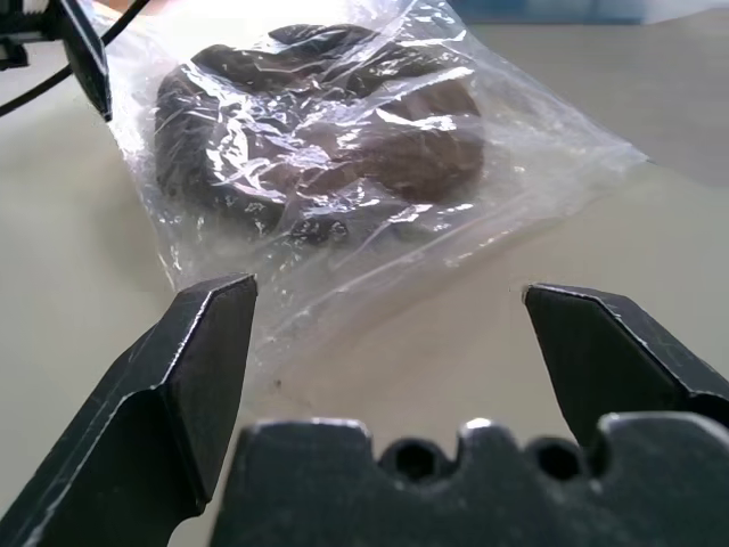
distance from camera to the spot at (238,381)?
8.7 cm
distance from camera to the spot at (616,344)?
7.1 cm
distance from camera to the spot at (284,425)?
5.4 cm
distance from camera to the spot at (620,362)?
7.1 cm
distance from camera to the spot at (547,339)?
9.5 cm
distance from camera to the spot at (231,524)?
4.3 cm
